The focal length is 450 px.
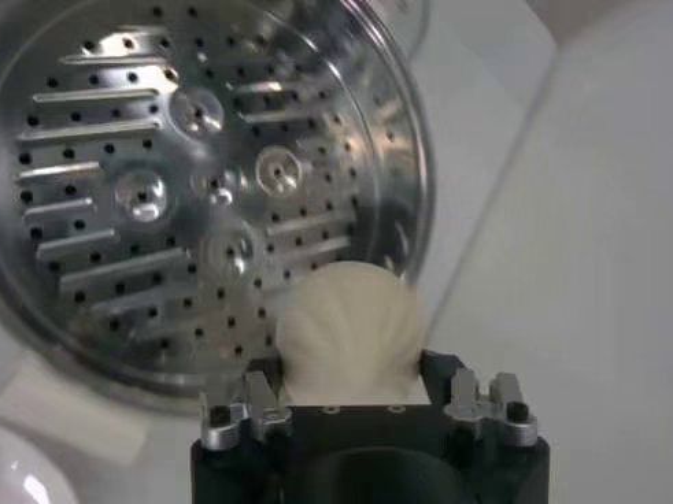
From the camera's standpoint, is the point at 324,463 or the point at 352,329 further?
the point at 352,329

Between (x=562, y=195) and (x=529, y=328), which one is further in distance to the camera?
(x=562, y=195)

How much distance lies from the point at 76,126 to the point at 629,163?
55.3cm

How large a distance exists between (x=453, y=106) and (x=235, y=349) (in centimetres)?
48.0

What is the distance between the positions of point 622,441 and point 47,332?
50.4 cm

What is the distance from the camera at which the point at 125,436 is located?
0.265 m

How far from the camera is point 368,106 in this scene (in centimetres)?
37.7

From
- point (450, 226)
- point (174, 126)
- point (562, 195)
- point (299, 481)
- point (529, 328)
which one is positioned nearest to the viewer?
point (299, 481)

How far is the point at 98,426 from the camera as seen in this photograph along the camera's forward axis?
0.848 feet

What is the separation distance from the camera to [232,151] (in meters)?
0.351

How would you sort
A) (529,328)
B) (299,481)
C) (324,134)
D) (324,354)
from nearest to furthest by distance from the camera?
1. (299,481)
2. (324,354)
3. (324,134)
4. (529,328)

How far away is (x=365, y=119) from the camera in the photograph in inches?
15.11

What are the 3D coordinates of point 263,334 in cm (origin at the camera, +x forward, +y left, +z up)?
(35.7, 5.8, -6.6)

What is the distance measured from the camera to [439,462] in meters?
0.134

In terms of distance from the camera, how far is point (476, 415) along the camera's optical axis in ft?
0.511

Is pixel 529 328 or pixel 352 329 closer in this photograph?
pixel 352 329

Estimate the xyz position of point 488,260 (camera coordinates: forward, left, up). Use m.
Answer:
(0.583, -0.196, -0.012)

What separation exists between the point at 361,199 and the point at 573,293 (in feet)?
0.871

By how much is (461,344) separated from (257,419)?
42.6cm

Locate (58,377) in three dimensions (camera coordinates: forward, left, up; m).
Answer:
(0.248, 0.156, -0.070)

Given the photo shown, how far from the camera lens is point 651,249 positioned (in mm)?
470

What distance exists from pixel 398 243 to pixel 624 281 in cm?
26.9

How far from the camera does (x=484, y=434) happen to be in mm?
152
